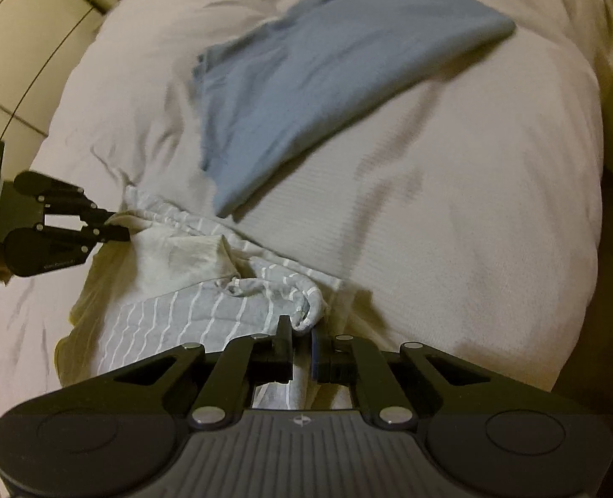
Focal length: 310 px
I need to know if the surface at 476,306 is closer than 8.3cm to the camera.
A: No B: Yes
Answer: A
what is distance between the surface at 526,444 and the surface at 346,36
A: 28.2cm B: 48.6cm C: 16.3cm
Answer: A
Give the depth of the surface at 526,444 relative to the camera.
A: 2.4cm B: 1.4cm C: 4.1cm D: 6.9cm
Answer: C
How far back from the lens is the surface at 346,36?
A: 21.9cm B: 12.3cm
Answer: A
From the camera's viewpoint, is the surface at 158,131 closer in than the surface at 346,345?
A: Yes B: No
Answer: B
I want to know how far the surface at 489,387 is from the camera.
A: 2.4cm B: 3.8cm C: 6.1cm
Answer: C
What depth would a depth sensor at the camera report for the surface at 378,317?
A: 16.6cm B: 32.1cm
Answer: A
